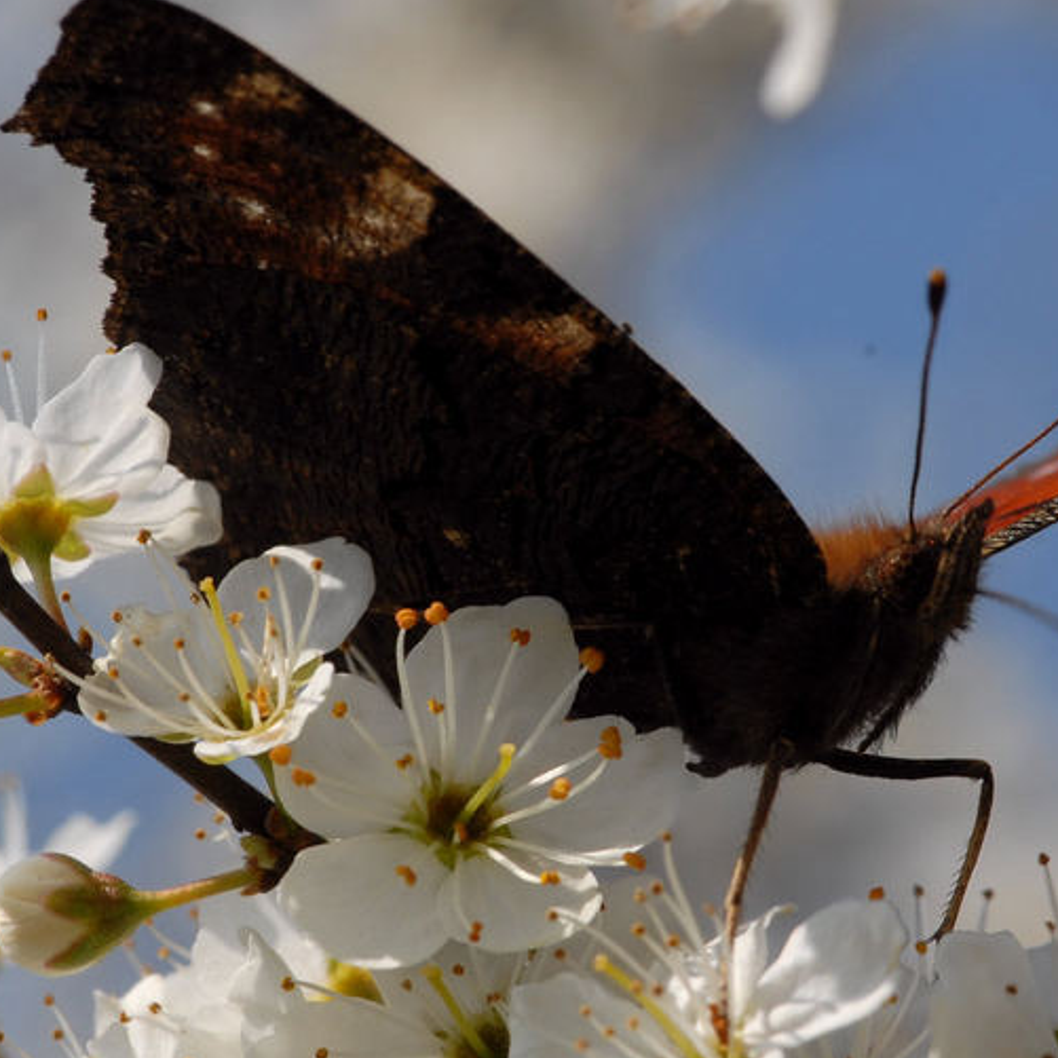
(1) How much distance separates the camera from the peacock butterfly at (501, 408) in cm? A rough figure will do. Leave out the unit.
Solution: 9
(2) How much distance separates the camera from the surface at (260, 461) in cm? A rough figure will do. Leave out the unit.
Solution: 9
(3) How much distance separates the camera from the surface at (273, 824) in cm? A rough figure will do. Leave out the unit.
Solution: 9
